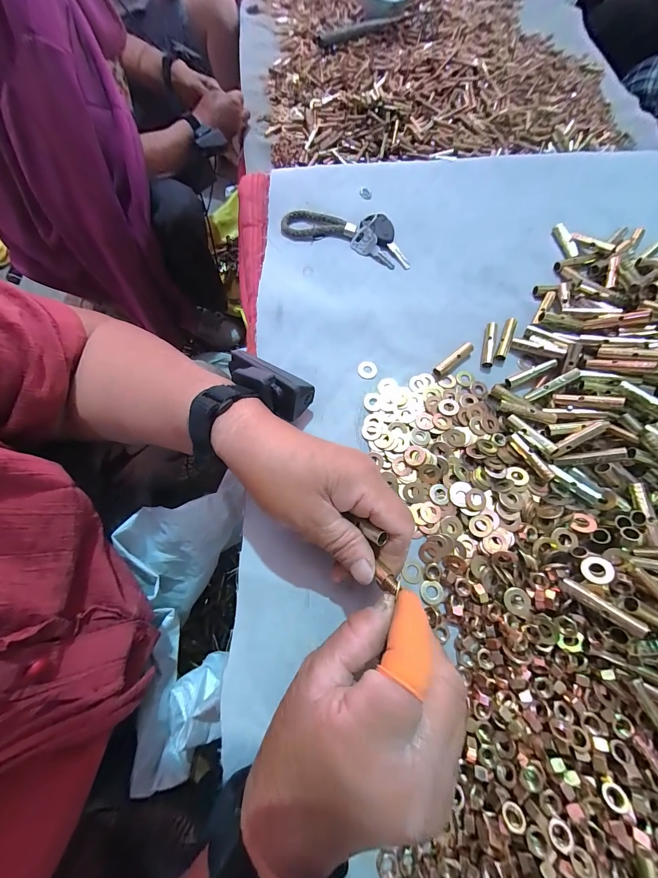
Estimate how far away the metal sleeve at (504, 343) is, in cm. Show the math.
Edges: (513, 317), (498, 363)
Physical span ≈ 4.4 cm
Apparent span = √((513 - 498)² + (363 - 317)²) = 48 px
Focal length ≈ 320 px
Distance from the camera = focal length · physical span / apparent span = 320 · 4.4 / 48 = 29.3 cm
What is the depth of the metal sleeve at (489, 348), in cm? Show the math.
Edges: (492, 321), (485, 369)
Physical span ≈ 4.5 cm
Apparent span = √((492 - 485)² + (369 - 321)²) = 49 px
Distance from the camera = focal length · physical span / apparent span = 320 · 4.5 / 49 = 29.4 cm
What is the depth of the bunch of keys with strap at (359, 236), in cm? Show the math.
Edges: (281, 227), (410, 265)
Physical span ≈ 14.1 cm
Apparent span = √((410 - 281)² + (265 - 227)²) = 134 px
Distance from the camera = focal length · physical span / apparent span = 320 · 14.1 / 134 = 33.7 cm
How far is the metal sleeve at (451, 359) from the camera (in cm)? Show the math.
Edges: (434, 377), (473, 345)
Physical span ≈ 4.5 cm
Apparent span = √((473 - 434)² + (377 - 345)²) = 50 px
Distance from the camera = focal length · physical span / apparent span = 320 · 4.5 / 50 = 28.8 cm
